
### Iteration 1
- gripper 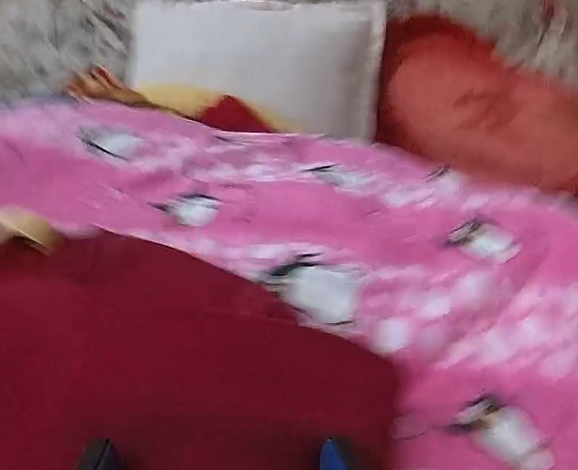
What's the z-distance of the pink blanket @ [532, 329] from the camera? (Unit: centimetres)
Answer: 21.3
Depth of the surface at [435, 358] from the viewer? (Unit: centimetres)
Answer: 19.9

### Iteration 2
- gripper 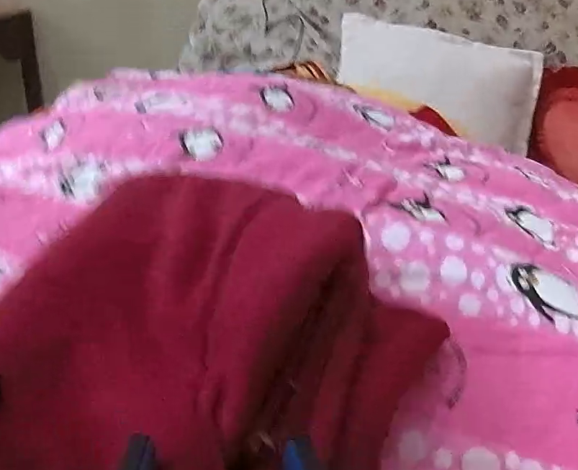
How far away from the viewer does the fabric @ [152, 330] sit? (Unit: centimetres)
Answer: 17.0
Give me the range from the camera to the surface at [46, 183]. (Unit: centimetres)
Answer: 37.2
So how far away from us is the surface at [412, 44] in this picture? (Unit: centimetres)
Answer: 79.6
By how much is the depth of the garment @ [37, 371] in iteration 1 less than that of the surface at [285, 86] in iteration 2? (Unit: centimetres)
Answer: 35.2
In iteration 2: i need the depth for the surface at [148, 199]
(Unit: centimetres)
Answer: 24.6
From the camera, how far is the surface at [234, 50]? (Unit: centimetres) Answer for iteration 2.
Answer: 96.9
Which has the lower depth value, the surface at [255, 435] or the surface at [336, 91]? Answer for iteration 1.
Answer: surface at [255, 435]
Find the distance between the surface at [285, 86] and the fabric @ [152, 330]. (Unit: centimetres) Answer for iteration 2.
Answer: 37.9
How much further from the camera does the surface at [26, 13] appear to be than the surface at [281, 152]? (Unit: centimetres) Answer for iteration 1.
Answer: 33.8
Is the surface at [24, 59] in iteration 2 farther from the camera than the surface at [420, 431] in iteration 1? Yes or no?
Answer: yes
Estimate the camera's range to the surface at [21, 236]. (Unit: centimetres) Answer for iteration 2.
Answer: 30.7
